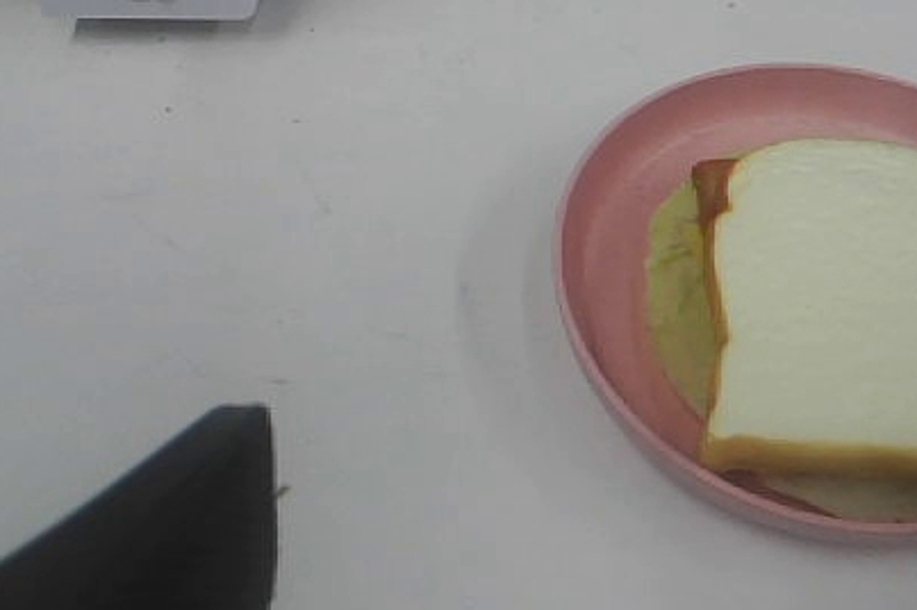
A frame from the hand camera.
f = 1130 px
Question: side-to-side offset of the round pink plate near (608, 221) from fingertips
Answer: Right: 0.008 meters.

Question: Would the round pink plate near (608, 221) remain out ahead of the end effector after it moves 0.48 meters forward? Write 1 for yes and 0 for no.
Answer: 0

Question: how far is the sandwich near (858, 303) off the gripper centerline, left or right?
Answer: Right: 0.089 meters.

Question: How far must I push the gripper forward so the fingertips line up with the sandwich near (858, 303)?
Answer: 0.237 meters.

